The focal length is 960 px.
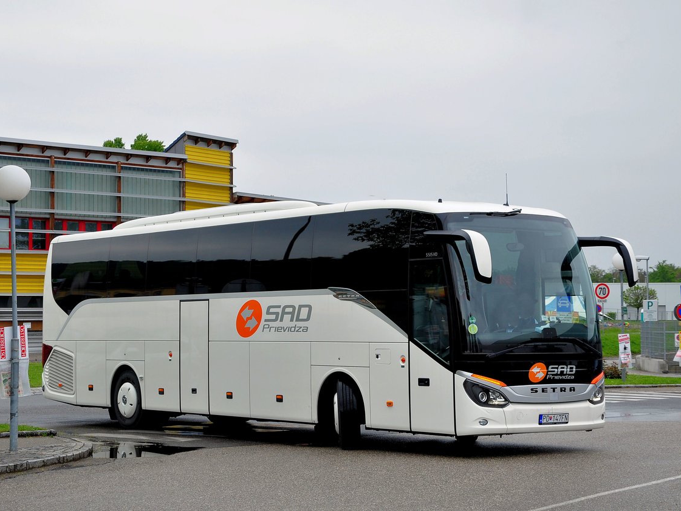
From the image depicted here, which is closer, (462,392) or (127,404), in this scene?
(462,392)

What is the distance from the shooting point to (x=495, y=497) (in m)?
9.40

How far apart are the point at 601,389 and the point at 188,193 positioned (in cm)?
3786

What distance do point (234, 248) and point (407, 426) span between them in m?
4.84

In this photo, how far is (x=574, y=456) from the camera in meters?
12.8

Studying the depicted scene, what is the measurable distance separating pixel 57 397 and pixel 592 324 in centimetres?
1204

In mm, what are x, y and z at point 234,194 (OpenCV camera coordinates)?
(-5530, -3178, 50172)

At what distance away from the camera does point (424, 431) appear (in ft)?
43.0

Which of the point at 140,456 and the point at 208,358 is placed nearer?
the point at 140,456

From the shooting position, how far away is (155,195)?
48.5 m

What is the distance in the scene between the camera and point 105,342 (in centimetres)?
1917

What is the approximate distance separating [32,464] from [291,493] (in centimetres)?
416

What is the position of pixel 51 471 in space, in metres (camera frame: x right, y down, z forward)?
(-3.66, 2.73, 12.16)

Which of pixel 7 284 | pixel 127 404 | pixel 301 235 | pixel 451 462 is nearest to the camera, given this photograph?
pixel 451 462

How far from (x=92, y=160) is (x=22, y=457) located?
36.2m

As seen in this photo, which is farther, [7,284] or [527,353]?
[7,284]

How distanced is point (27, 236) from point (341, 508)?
3970cm

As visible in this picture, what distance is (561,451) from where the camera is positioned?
13.7 metres

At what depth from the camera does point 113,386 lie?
19.2 metres

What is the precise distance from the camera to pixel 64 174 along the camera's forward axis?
46320mm

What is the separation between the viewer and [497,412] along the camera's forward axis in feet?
41.1

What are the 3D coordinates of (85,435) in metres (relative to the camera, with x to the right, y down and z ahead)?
(-4.54, 3.22, 17.11)

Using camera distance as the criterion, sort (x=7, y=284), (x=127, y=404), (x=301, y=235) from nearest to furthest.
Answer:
(x=301, y=235), (x=127, y=404), (x=7, y=284)
